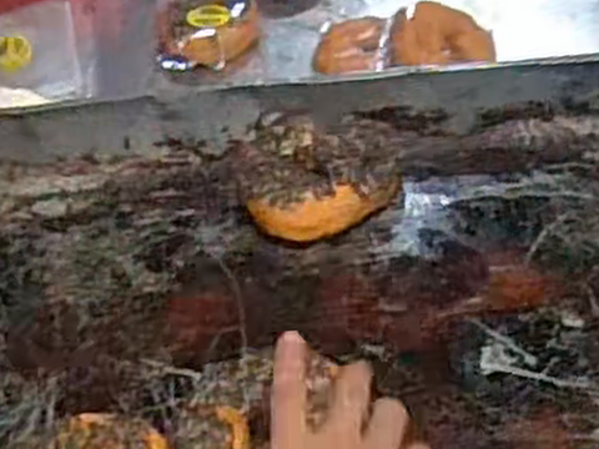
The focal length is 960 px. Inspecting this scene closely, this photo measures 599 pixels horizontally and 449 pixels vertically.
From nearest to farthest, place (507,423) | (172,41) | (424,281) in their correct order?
(507,423)
(424,281)
(172,41)

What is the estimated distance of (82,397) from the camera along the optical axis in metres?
0.567

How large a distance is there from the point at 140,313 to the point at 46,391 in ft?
0.219

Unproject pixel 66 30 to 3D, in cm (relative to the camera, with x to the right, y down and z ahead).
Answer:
(-23.4, -19.7, 99.3)

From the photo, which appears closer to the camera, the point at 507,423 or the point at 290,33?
the point at 507,423

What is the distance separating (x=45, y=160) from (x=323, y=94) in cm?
19.2

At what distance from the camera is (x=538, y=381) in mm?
531

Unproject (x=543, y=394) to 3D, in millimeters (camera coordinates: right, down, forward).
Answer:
(135, 94, 525)

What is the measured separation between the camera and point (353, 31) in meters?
0.878

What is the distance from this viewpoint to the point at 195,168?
664 millimetres

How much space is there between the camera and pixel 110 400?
56.3 centimetres

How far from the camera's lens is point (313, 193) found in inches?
23.33

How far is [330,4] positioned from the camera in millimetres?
958

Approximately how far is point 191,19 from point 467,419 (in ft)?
1.744

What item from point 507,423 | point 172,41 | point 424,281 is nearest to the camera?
point 507,423

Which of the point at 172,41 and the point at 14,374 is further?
the point at 172,41

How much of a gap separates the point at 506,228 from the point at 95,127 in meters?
0.281

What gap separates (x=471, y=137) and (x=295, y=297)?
0.171m

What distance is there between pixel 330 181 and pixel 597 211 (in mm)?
175

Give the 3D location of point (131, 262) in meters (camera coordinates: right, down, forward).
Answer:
(-0.104, 0.023, 0.615)

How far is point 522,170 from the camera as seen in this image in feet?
2.075

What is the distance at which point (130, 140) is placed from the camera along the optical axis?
65.9 cm

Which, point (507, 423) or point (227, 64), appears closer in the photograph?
point (507, 423)
